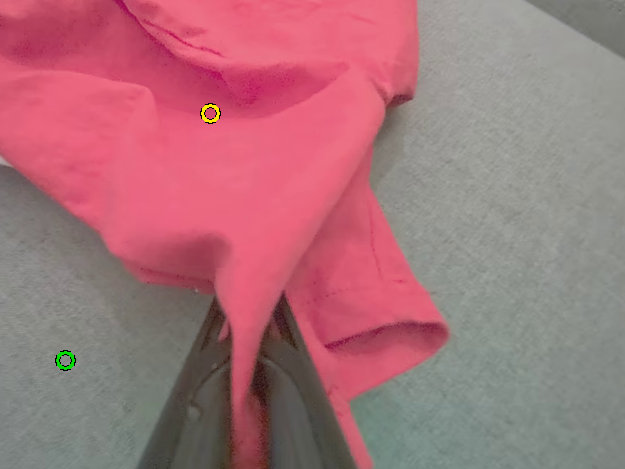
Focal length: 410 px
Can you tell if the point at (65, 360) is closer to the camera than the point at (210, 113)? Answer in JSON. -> {"answer": true}
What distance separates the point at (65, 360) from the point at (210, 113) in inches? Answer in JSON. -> {"answer_in": 5.0}
